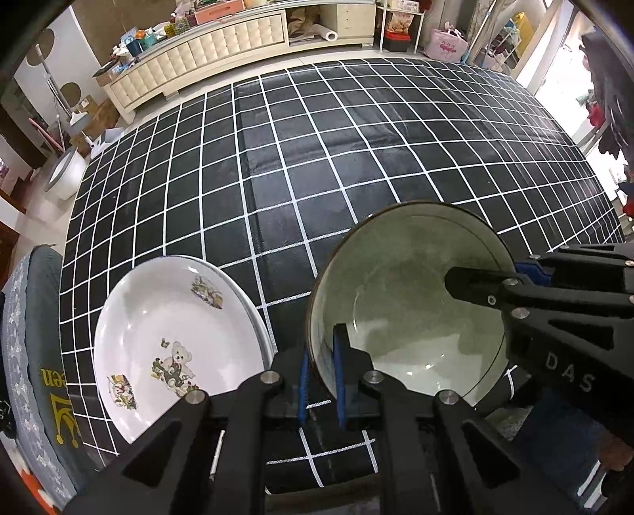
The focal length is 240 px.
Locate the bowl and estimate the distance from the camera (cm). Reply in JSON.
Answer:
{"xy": [408, 301], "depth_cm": 13.5}

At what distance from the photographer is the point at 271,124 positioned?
277 mm

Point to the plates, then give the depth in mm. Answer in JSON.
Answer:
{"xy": [174, 341], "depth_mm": 172}

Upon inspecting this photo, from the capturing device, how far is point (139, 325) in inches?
6.78

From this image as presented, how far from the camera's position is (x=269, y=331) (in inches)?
7.73

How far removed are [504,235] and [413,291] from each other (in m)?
0.18

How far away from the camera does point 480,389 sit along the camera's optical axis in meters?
0.09

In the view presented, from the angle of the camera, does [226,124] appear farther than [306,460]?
Yes

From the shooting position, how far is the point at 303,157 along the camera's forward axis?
254 millimetres

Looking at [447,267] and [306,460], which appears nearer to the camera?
[447,267]

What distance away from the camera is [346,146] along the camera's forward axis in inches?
10.17

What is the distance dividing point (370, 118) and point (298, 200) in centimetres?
16.3

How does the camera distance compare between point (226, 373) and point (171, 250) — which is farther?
point (171, 250)

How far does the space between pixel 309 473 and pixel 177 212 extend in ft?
0.98

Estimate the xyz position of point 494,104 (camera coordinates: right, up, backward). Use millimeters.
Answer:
(345, 322, -307)

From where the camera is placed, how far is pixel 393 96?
0.970 ft

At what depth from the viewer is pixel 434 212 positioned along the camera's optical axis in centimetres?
11.2

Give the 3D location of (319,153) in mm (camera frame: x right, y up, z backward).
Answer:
(-2, 128, -255)

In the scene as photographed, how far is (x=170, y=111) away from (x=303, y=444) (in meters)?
0.53
